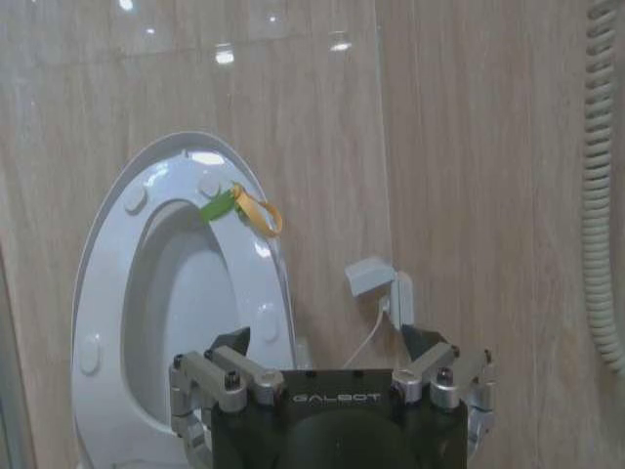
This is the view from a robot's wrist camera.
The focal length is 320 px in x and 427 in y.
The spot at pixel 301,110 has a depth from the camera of 34.6 inches.
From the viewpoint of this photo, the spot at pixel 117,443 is 21.2 inches away.
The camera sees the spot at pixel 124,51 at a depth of 32.4 inches.
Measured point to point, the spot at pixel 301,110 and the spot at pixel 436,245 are 18.4 inches apart.
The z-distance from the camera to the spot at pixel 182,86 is 33.2 inches.
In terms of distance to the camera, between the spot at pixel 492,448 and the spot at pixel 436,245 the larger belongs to the spot at pixel 436,245.
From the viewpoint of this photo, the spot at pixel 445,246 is 23.3 inches away.
